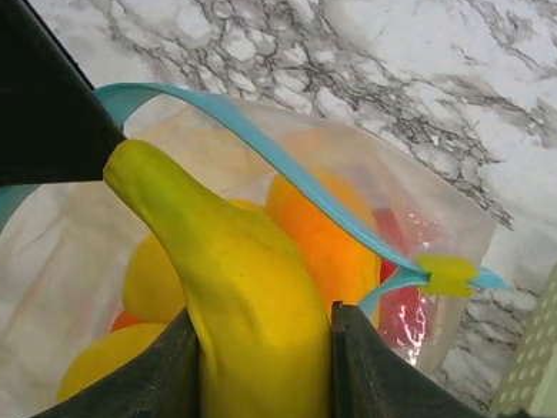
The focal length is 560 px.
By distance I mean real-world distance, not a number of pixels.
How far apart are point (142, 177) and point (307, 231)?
132 millimetres

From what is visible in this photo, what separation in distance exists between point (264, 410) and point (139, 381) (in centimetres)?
3.2

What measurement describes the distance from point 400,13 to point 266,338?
43.7cm

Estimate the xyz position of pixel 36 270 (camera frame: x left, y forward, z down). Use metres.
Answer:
(0.165, 0.386, 0.042)

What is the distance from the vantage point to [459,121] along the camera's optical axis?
0.454 m

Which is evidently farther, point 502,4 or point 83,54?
point 502,4

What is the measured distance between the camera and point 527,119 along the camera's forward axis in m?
0.460

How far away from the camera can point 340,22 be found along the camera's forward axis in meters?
0.481

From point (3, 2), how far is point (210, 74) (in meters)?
0.354

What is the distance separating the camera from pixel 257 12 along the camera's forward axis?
478 millimetres

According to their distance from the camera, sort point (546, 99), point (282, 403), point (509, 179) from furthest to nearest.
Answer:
point (546, 99) → point (509, 179) → point (282, 403)

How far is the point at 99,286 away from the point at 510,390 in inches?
11.18

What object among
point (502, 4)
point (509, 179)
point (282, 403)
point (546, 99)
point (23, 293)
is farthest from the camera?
point (502, 4)

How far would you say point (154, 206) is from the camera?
120 millimetres

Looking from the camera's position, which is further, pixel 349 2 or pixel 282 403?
pixel 349 2

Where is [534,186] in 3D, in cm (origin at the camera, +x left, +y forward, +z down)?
(-20.4, 43.8, -1.8)

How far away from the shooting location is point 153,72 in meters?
0.449

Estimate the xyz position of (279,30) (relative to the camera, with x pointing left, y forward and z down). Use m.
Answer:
(-0.001, 0.472, -0.147)

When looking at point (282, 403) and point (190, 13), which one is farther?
point (190, 13)

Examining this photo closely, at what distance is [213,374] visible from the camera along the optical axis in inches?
4.57

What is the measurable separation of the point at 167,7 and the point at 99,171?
36.6cm

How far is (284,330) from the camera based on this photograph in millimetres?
115

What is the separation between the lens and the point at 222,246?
118 mm
